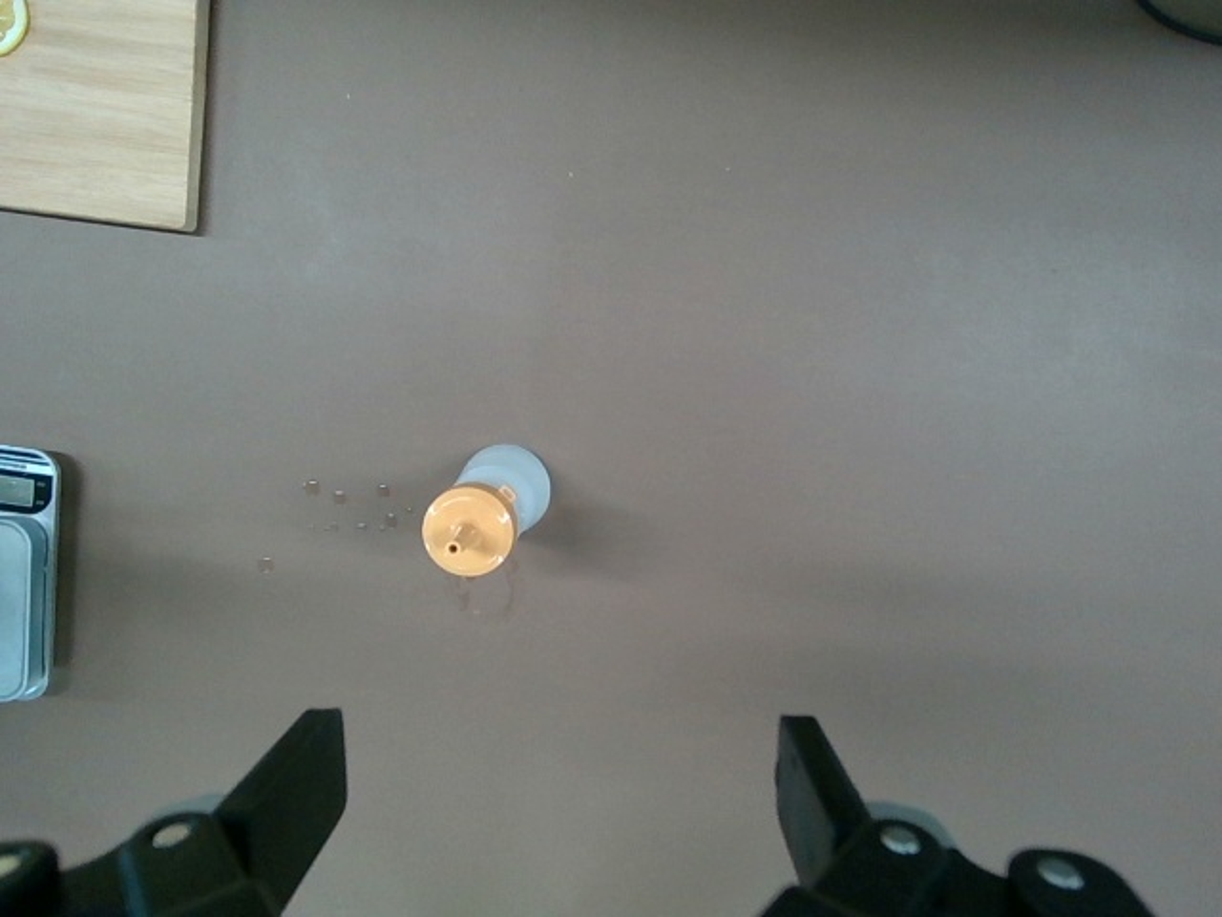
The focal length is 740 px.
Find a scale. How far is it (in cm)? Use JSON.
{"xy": [27, 469], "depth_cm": 56.8}
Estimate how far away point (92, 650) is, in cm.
60.6
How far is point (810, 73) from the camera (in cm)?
54.5
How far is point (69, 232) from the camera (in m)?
0.563
